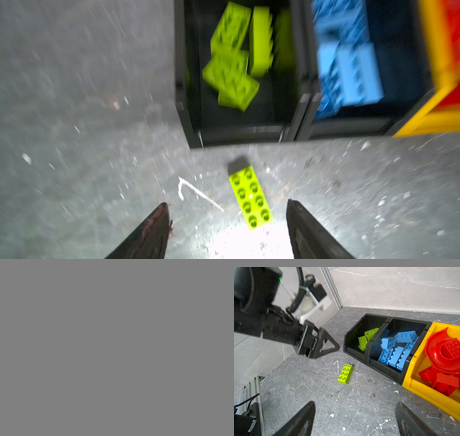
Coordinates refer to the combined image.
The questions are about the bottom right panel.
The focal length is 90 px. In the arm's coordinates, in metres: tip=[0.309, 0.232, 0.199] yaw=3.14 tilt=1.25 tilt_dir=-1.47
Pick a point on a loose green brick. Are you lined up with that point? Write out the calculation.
Loose green brick: at (345, 373)
Spot straight below the gripper: (379, 430)
Error right in the picture ≈ -0.089 m
Error up in the picture ≈ 0.148 m
Picture right, in the arm's axes = (cos(yaw), sin(yaw)) = (cos(3.14), sin(3.14)) = (-1.000, 0.002)
Picture up, in the arm's axes = (-sin(yaw), cos(yaw)) = (-0.002, -1.000)
Move = error right × picture right + error up × picture up = -0.089 × (-1.000, 0.002) + 0.148 × (-0.002, -1.000) = (0.089, -0.148) m
New position = tip + move = (0.309, 0.232) + (0.089, -0.148) = (0.398, 0.084) m
Length of the move = √(0.089² + (-0.148)²) = 0.173 m
Lined up (within 0.02 m)? 0.173 ≥ 0.02, so no
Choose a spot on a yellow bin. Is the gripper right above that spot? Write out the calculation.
Yellow bin: at (438, 402)
Spot straight below the gripper: (379, 430)
Error right in the picture ≈ 0.129 m
Error up in the picture ≈ 0.030 m
Picture right, in the arm's axes = (cos(yaw), sin(yaw)) = (cos(3.14), sin(3.14)) = (-1.000, 0.002)
Picture up, in the arm's axes = (-sin(yaw), cos(yaw)) = (-0.002, -1.000)
Move = error right × picture right + error up × picture up = 0.129 × (-1.000, 0.002) + 0.030 × (-0.002, -1.000) = (-0.129, -0.030) m
New position = tip + move = (0.309, 0.232) + (-0.129, -0.030) = (0.180, 0.202) m
Length of the move = √((-0.129)² + (-0.030)²) = 0.132 m
Lined up (within 0.02 m)? 0.132 ≥ 0.02, so no
